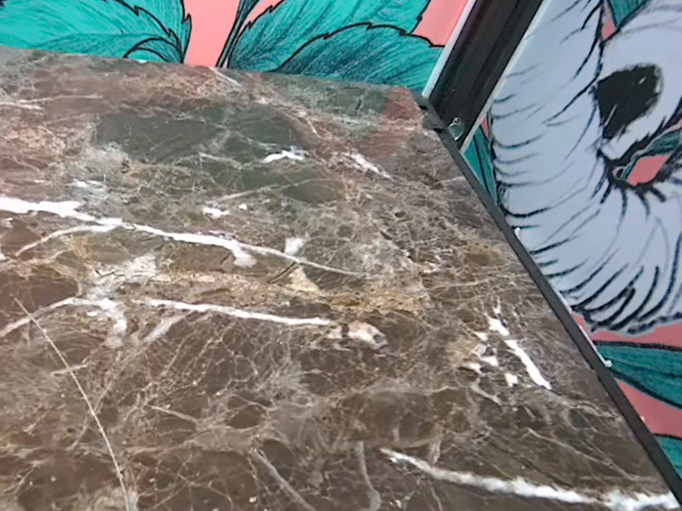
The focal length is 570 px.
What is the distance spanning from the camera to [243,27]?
0.43m

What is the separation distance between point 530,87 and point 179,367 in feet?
1.14

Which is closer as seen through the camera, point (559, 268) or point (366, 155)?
point (366, 155)

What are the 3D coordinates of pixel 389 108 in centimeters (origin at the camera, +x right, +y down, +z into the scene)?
(2.5, -8.8, 42.2)

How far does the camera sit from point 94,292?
0.723ft

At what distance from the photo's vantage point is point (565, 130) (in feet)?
1.44

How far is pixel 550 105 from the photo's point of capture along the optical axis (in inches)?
17.82

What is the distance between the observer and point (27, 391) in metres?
0.18

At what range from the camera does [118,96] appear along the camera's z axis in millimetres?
330

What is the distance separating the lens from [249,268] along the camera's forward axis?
264mm

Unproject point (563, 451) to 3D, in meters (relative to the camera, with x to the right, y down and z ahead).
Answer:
(0.084, 0.075, 0.251)

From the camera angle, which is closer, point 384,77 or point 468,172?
point 468,172

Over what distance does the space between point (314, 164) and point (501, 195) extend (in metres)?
0.19

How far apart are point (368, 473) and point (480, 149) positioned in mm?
347

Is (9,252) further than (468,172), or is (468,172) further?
(468,172)

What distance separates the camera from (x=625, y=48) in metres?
0.41

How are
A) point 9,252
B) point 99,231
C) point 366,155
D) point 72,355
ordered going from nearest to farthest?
1. point 72,355
2. point 9,252
3. point 99,231
4. point 366,155

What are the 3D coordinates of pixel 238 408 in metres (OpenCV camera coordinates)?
(-0.038, 0.054, 0.206)

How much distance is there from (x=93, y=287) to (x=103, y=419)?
2.46 inches

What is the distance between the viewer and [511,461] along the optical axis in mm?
237

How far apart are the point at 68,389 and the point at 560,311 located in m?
0.24

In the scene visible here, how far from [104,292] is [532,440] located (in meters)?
0.18

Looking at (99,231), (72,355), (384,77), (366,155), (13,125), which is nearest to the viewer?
(72,355)
